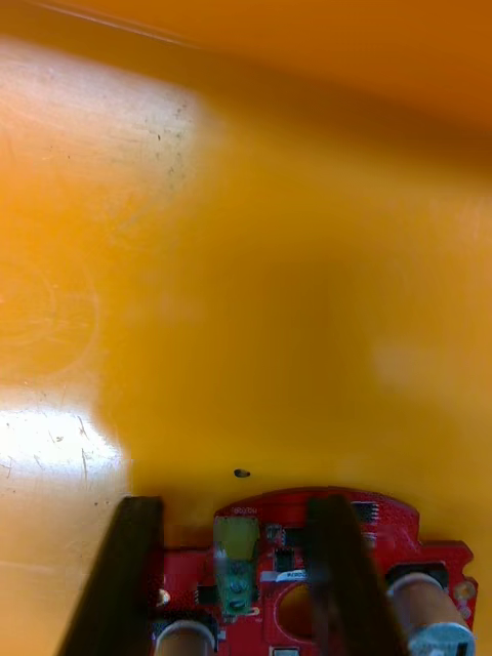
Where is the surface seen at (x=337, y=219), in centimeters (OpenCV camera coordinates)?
(2.1, -2.0, 8.2)

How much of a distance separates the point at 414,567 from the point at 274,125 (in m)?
0.12

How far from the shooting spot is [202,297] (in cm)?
8.7

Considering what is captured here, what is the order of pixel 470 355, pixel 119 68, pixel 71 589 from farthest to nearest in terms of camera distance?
pixel 71 589, pixel 470 355, pixel 119 68

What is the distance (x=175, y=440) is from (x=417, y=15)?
0.10 meters

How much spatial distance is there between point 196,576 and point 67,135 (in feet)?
0.35

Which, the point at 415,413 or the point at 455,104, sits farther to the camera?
the point at 415,413

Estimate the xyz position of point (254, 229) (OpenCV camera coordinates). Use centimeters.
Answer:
(0.4, -1.8, 8.2)

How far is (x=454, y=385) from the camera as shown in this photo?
0.10 meters

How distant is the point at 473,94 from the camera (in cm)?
7.5

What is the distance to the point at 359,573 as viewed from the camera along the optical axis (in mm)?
77

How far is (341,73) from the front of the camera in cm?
7.4

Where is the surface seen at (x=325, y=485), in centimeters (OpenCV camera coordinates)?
(2.3, 4.4, 10.5)

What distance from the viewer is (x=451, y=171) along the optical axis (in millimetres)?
80

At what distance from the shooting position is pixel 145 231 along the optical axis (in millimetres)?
82

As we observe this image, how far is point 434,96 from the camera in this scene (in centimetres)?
7.5

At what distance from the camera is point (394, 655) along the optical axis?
0.06 meters

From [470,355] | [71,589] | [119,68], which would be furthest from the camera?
[71,589]

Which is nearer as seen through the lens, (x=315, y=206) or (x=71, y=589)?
(x=315, y=206)

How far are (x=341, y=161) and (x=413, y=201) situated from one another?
17mm

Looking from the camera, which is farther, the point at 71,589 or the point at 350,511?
the point at 71,589

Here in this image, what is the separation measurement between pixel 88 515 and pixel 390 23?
130mm

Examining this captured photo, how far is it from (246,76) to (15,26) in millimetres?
41
